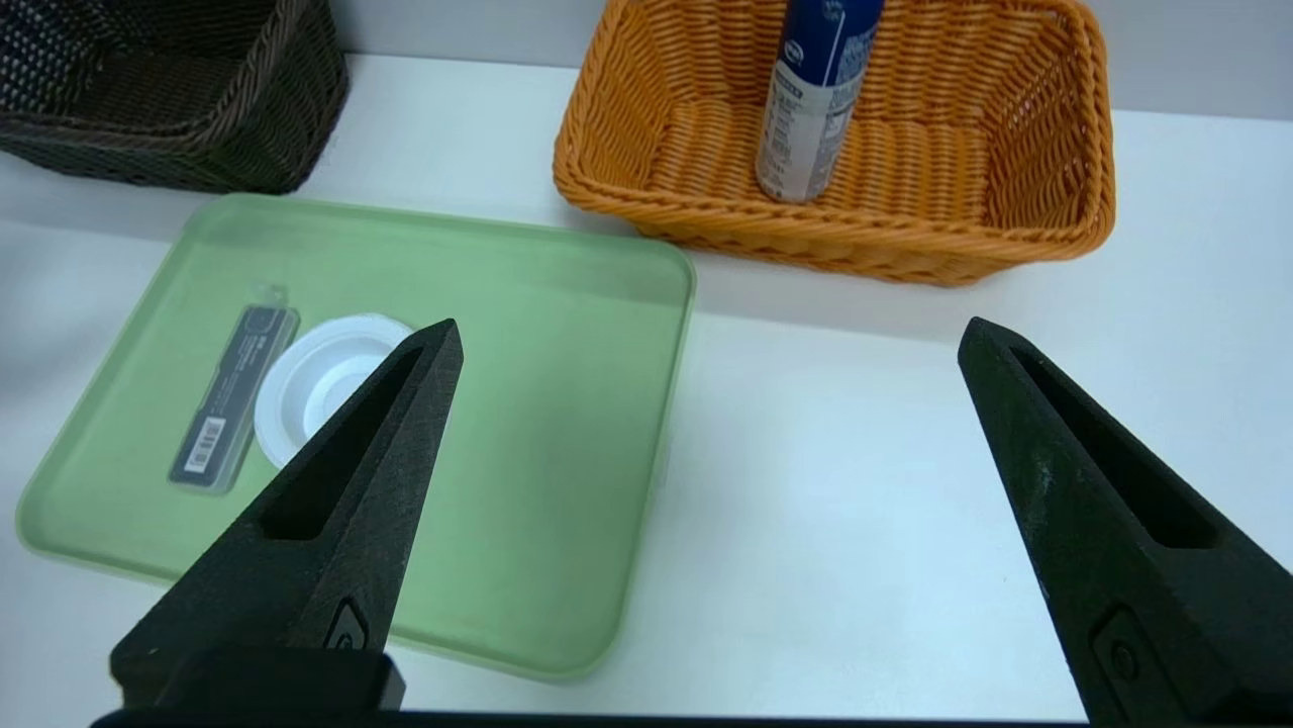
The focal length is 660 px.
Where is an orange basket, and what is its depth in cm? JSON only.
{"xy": [967, 195], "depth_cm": 43.0}
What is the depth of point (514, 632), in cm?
34.5
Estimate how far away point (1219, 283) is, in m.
0.40
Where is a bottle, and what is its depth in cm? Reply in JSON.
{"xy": [810, 72], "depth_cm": 33.8}
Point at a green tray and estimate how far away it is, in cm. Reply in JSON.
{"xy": [568, 301], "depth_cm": 43.3}
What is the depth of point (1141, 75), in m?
0.44
